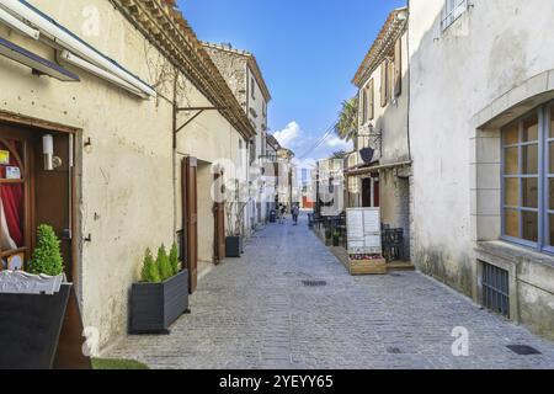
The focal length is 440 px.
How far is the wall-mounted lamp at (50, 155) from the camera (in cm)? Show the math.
Edge pixels: (49, 133), (52, 170)
Real size ~ 33.8 cm
Size in pixels = sqrt((52 - 49)**2 + (170 - 133)**2) = 37 px
Distance from the camera = focal length * real size / size in pixels = 440 * 33.8 / 37 = 401.9 cm
